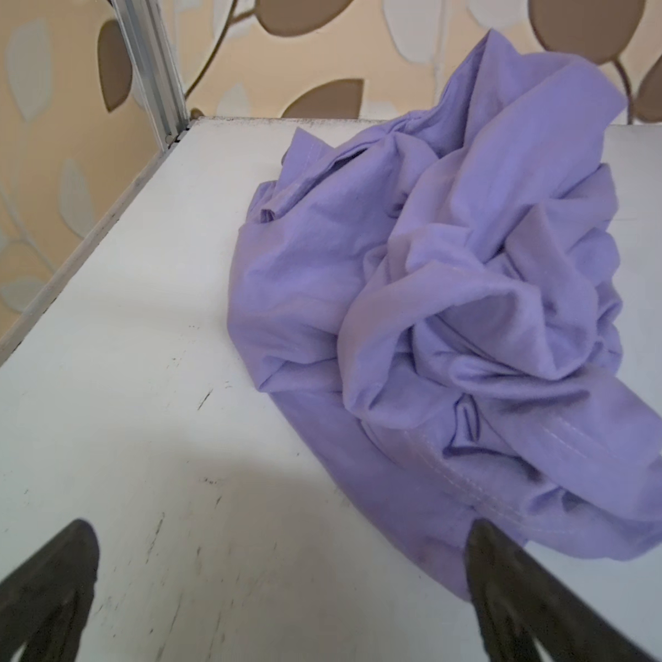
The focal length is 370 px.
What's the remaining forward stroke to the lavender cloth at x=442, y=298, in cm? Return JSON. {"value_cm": 6}
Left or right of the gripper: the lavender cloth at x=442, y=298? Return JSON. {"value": "right"}
